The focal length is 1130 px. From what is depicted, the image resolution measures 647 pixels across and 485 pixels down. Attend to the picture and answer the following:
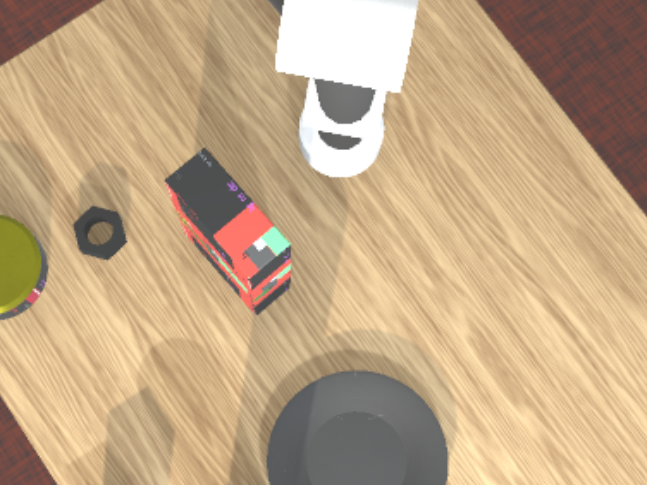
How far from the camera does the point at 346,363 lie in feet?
3.07

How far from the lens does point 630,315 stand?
37.46 inches

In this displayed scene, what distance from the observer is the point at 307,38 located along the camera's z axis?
0.51 m

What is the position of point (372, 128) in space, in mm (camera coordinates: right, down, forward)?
(37, -87, 863)

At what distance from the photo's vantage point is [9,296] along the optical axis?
90.4cm

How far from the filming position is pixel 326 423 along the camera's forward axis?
0.92 metres

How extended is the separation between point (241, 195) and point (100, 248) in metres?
0.19

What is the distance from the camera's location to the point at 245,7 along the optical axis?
1002 millimetres

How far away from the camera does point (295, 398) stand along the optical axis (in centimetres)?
90.9

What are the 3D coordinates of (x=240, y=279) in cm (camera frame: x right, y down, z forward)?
(-6.2, 2.8, 83.7)

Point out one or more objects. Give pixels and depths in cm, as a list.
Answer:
- plate (357,463): 91.4 cm
- nut (93,219): 94.1 cm

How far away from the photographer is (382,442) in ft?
3.01
